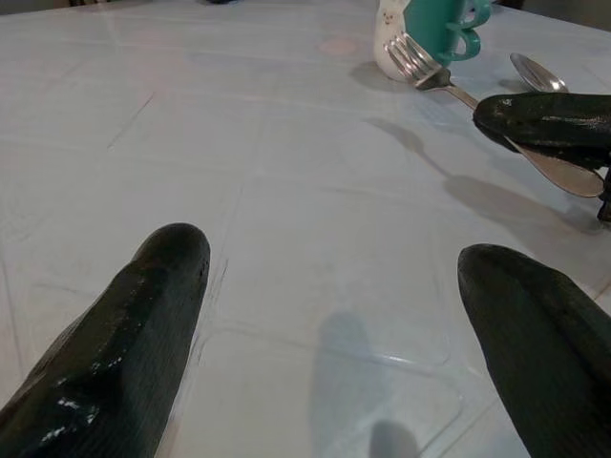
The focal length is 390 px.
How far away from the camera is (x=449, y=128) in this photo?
11.98 inches

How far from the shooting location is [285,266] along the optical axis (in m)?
0.19

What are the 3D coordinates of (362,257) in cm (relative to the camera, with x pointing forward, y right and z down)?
(20.0, 2.7, 1.6)

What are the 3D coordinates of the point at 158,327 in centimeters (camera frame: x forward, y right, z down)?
(6.8, -2.7, 1.8)

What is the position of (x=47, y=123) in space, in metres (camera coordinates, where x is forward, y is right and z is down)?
(0.308, -0.211, -0.082)

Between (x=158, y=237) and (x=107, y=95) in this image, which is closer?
(x=158, y=237)

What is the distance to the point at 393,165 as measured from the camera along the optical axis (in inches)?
10.40

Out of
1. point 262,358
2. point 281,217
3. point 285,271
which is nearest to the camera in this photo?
point 262,358

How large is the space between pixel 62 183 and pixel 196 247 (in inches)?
8.14

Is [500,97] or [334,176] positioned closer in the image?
[500,97]

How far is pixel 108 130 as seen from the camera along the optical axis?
29.8 cm

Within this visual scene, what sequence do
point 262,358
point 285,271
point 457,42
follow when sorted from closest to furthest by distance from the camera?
point 262,358 → point 285,271 → point 457,42

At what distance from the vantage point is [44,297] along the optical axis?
0.589 feet

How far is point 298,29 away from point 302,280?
417 mm

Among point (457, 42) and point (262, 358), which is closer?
point (262, 358)

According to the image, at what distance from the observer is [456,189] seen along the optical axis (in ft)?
0.80

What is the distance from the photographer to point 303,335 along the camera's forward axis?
0.543ft

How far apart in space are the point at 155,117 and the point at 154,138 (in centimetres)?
3.6

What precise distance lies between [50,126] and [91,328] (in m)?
0.31

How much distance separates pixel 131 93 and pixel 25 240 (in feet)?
0.63

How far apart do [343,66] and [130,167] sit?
243mm

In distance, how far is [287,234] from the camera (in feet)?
0.69

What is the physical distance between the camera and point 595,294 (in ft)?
0.61
